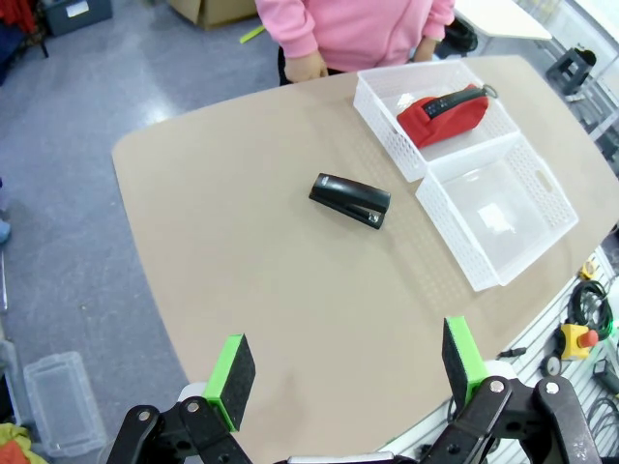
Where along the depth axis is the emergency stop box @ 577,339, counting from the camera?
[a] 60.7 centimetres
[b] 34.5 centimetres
a
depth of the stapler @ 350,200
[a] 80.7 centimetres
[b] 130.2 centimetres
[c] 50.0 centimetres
c
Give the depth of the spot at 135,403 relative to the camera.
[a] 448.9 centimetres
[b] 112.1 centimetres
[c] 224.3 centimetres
b
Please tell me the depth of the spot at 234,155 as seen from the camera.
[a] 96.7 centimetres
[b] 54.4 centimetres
b
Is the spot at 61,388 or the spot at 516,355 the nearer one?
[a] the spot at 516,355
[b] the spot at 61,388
a
